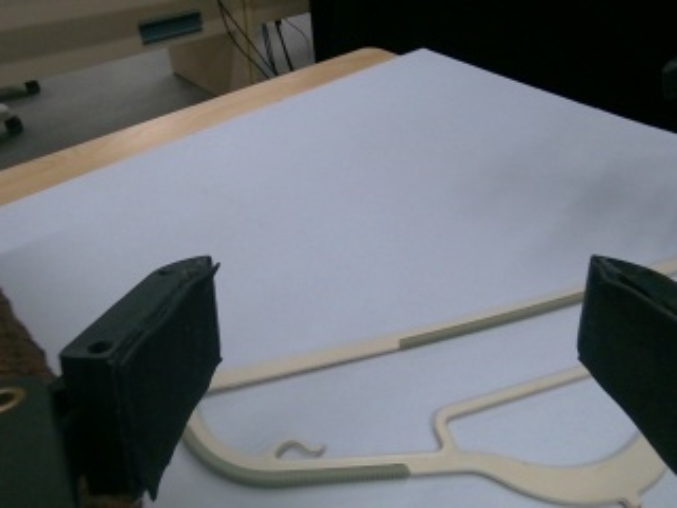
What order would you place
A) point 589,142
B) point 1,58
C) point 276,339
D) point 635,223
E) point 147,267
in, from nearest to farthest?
point 276,339, point 147,267, point 635,223, point 589,142, point 1,58

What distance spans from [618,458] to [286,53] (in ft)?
6.184

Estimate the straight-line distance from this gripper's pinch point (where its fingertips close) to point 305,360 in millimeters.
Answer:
175

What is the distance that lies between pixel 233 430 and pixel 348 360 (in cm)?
7.5

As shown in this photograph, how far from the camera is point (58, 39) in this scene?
1.239 meters

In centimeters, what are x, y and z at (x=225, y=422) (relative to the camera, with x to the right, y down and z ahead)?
(-6.1, 9.0, 24.7)

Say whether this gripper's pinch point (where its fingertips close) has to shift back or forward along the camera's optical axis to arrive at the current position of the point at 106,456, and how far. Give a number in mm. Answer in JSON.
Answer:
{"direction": "back", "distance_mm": 46}

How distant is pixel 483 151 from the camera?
465 millimetres

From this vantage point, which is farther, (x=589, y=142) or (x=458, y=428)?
(x=589, y=142)

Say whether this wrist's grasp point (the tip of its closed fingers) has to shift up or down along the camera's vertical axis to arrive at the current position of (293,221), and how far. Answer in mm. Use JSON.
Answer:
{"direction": "up", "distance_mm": 33}

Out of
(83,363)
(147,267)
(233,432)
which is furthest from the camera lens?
(147,267)

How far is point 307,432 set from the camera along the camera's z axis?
24.4 centimetres

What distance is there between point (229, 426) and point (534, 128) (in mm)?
447

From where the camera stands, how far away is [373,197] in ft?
1.317

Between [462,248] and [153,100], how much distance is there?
5.871ft

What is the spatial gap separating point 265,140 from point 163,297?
41.1 centimetres

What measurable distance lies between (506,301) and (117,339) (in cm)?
29.1

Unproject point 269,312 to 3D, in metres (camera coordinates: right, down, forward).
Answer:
(-0.045, 0.038, 0.305)

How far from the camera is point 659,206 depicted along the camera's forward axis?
15.79 inches

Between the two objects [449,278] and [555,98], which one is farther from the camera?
[555,98]

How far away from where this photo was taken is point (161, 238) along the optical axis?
0.357 metres

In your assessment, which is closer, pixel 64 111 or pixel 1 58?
pixel 1 58

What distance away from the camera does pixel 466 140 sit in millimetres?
481

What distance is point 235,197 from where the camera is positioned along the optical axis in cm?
39.6

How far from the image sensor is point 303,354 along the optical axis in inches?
10.94

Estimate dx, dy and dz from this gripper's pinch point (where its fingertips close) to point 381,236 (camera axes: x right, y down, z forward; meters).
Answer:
(0.021, -0.021, 0.253)

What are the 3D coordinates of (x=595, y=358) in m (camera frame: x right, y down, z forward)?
(0.051, 0.021, 0.089)
